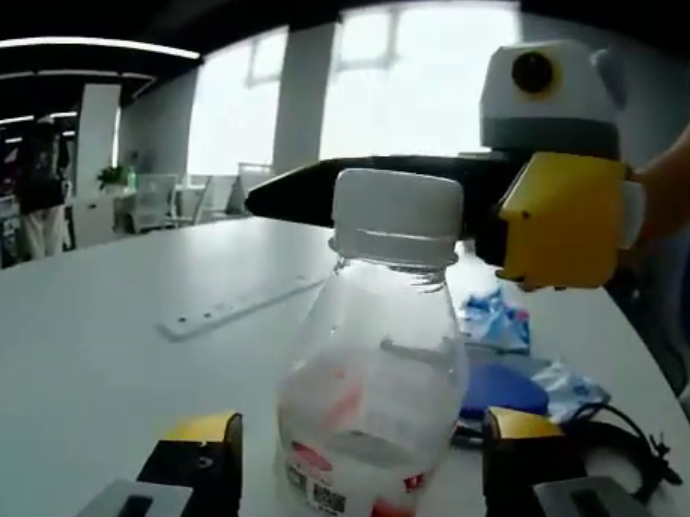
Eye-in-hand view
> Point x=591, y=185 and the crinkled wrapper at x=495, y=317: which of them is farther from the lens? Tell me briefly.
Probably the crinkled wrapper at x=495, y=317.
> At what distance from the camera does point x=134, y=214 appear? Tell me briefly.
Around 2534 mm.
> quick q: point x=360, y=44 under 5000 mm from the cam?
Yes
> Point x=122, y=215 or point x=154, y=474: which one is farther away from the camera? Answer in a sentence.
I think point x=122, y=215.
